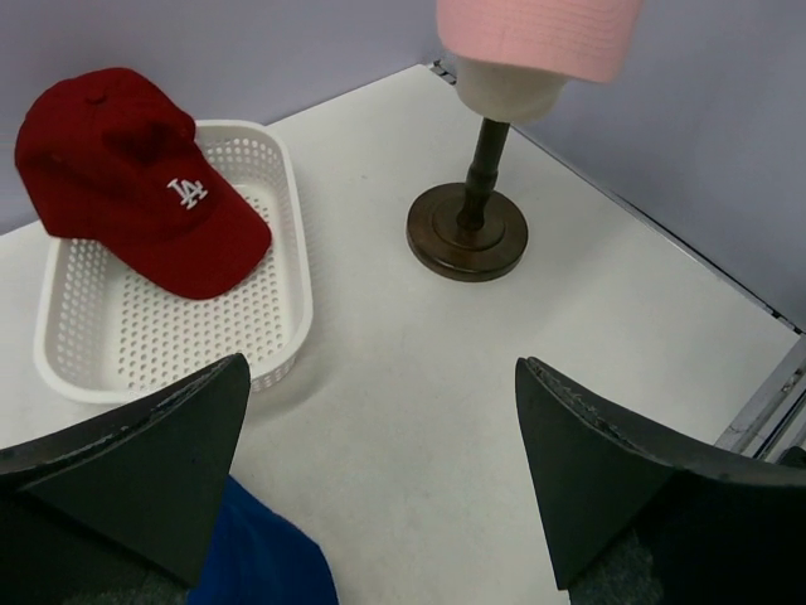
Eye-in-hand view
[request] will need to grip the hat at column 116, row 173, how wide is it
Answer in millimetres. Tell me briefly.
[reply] 155 mm, roughly.
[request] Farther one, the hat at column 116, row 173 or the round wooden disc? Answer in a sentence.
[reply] I think the round wooden disc.
